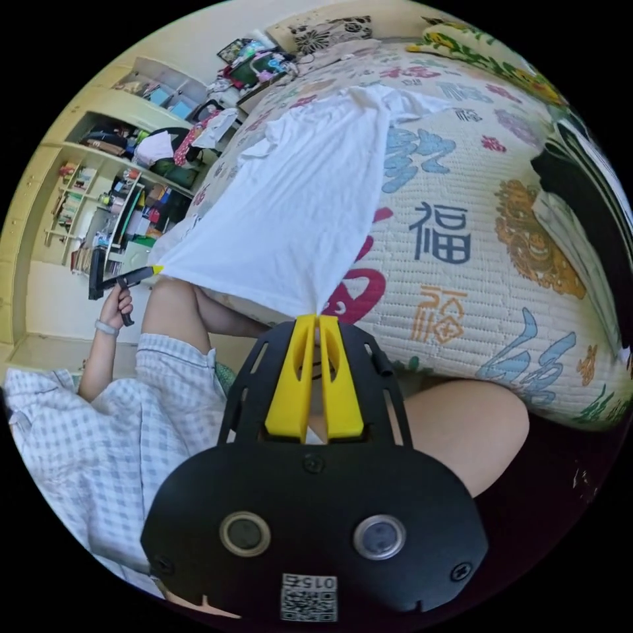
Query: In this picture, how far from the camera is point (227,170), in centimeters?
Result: 55.3
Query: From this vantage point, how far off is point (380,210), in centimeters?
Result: 23.7
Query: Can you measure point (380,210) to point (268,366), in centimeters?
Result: 26.6
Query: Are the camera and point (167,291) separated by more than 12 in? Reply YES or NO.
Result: YES
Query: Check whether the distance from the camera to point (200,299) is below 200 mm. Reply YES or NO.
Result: NO
